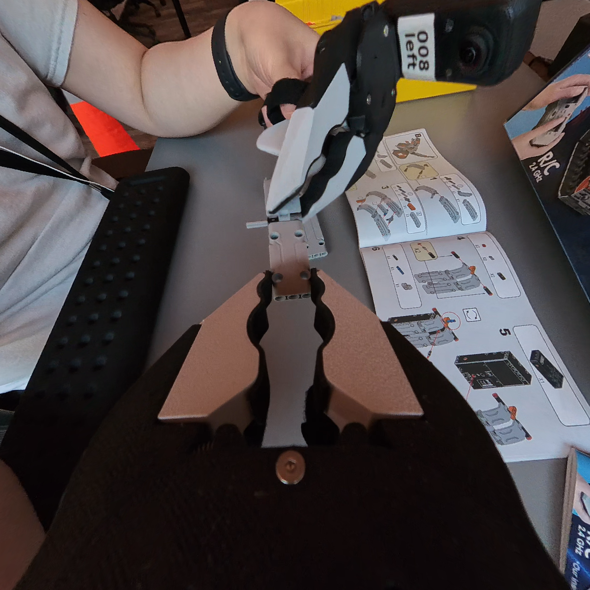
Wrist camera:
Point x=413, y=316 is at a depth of 21 cm.
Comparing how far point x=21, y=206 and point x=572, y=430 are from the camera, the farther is point x=21, y=206.
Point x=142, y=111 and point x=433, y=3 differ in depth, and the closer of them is point x=433, y=3.
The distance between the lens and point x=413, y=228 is 25 cm.
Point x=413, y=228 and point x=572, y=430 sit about 19 cm from each other.
